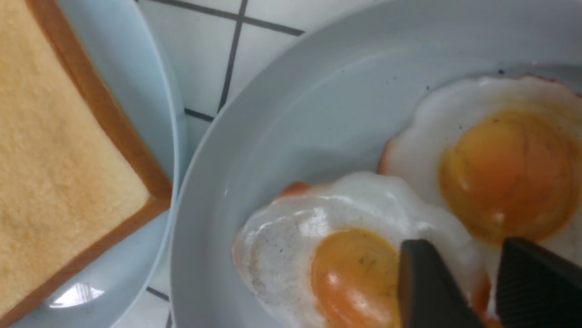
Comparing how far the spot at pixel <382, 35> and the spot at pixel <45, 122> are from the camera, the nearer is the spot at pixel <382, 35>.
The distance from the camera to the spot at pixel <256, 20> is 15 centimeters.
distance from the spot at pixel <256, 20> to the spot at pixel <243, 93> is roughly 3 centimeters
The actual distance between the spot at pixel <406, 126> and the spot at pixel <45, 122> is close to 13 centimeters.
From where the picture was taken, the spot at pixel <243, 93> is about 14 centimeters away.
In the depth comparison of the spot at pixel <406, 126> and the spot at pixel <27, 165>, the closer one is the spot at pixel <406, 126>.
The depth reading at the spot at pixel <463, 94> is 13 centimeters.
